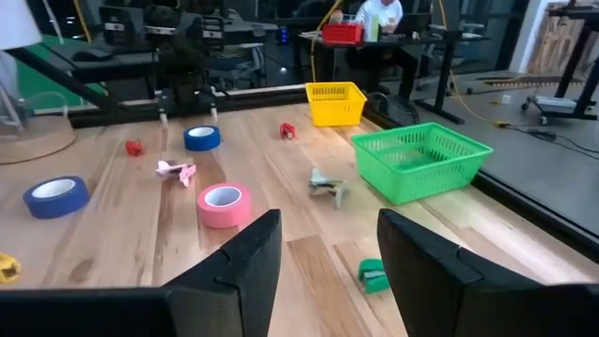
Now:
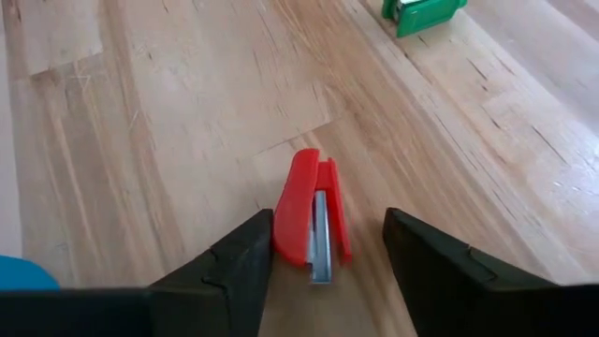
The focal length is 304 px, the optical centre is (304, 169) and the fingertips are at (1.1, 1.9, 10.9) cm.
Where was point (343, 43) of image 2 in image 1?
[334, 295]
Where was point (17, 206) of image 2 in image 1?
out of view
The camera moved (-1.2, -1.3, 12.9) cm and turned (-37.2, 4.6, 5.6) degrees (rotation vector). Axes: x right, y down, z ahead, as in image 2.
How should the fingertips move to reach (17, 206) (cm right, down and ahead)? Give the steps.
Match in image 1: out of view, so can't triangulate
Estimated depth ≈ 10.9 cm
Right of the camera ≈ -10.5 cm
Down from the camera ≈ 1.3 cm
Offset = (right, down, depth) - fingertips = (-10.5, 1.3, 10.9) - (1.1, 1.9, 10.9) = (-11.6, -0.6, 0.0) cm
Would the fingertips close on that exact spot? no
